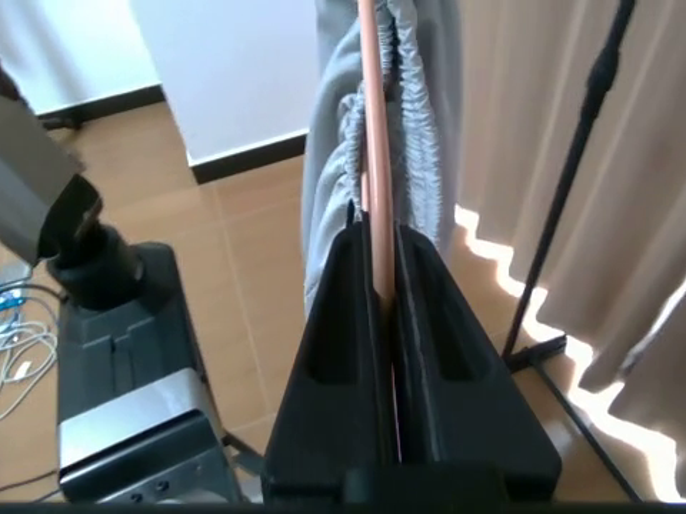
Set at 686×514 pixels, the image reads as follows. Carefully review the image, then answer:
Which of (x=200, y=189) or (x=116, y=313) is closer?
(x=116, y=313)

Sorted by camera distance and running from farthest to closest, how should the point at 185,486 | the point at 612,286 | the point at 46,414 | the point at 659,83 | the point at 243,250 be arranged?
the point at 243,250 > the point at 46,414 > the point at 612,286 > the point at 659,83 > the point at 185,486

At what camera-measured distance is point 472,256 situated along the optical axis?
1.438m

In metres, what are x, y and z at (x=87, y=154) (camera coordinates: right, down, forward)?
(-1.180, -0.472, 2.141)

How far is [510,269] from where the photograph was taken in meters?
1.293

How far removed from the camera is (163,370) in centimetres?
48.0

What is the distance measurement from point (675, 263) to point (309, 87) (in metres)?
1.485

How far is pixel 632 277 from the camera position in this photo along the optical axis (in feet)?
2.929

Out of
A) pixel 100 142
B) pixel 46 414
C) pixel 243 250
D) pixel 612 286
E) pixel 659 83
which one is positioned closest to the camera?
pixel 659 83

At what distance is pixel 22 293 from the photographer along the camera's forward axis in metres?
1.554

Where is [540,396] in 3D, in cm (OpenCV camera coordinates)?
(48.5, 34.2, 113.5)

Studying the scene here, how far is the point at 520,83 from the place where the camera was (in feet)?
3.096

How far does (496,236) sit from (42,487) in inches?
52.88

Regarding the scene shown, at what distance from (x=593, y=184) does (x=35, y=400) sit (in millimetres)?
1507

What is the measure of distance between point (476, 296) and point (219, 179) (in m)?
1.131

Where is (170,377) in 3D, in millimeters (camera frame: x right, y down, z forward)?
(-175, 122, 470)

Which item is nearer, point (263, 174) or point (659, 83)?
point (659, 83)

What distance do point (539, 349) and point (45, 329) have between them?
145.5 centimetres

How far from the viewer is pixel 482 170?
1.195 m

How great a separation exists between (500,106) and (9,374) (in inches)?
59.88

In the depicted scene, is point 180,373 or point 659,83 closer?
point 180,373

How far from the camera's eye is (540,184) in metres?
1.020

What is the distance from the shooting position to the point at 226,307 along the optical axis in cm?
146.0
